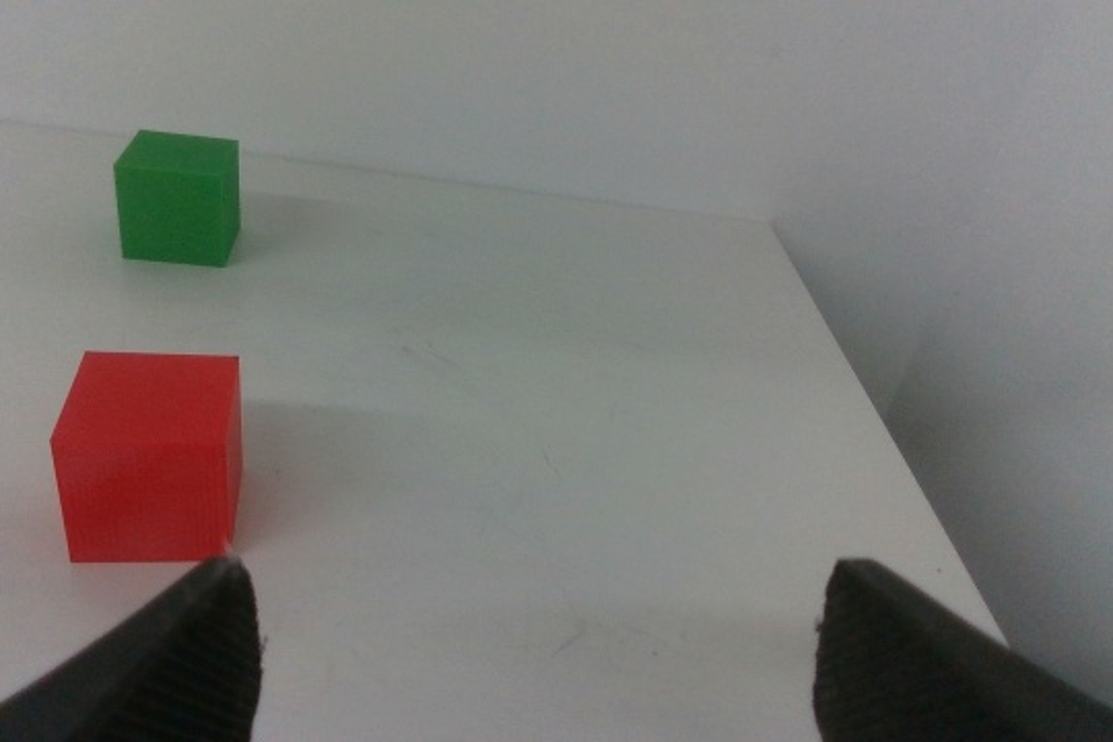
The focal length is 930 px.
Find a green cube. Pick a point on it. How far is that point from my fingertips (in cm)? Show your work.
Where the fingertips would meet: pixel (546, 617), depth ≈ 11.9 cm
Green cube: pixel (178, 196), depth ≈ 46.9 cm
Forward = object depth - fingertip depth = 46.9 - 11.9 = 35.0 cm
Right of the fingertips ≈ -16.5 cm
Down from the fingertips ≈ -11.8 cm
Distance = √(forward² + right² + down²) = √(35.0² + (-16.5)² + (-11.8)²) = 40.5 cm
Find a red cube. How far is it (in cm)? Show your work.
Pixel: (149, 454)
Edge pixels: (145, 353), (145, 561)
Size in pixels = 561 - 353 = 208 px
True size ≈ 7.0 cm
Distance from the camera = focal length · true size / size in pixels = 930 · 7.0 / 208 = 31.3 cm
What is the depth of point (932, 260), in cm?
67.4
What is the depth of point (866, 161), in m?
0.63
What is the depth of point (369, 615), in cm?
31.0
